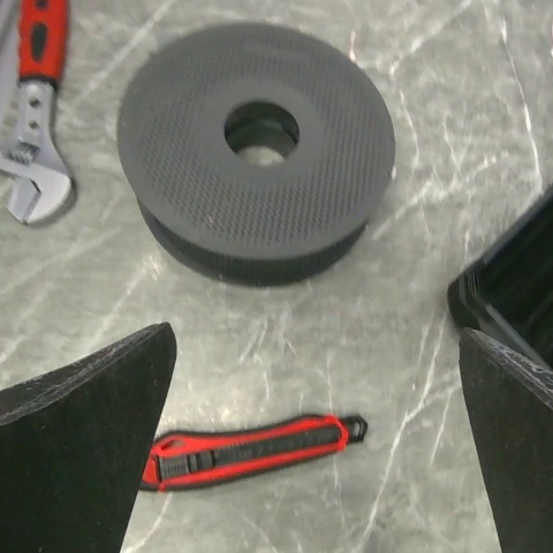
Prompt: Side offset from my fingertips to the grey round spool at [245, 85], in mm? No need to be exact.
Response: Something like 63 mm left.

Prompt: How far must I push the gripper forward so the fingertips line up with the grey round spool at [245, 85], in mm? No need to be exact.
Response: Around 265 mm forward.

